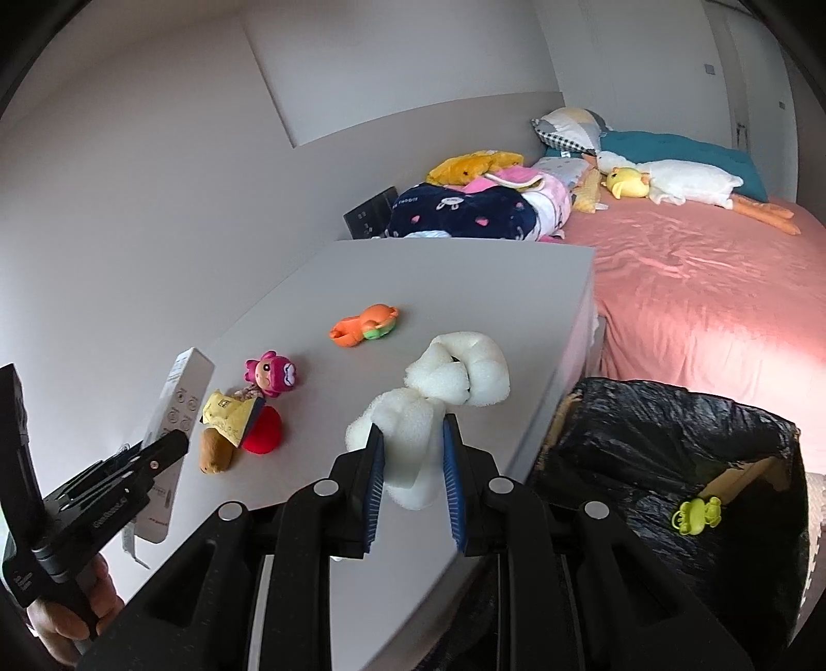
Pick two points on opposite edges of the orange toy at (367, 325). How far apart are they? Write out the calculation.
Real span ~ 7.5 cm
Endpoints: (333, 341), (399, 311)
Span in pixels = sqrt((399 - 333)**2 + (341 - 311)**2) = 72 px
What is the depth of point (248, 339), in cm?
42.0
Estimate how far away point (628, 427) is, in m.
0.29
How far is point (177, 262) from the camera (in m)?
0.38
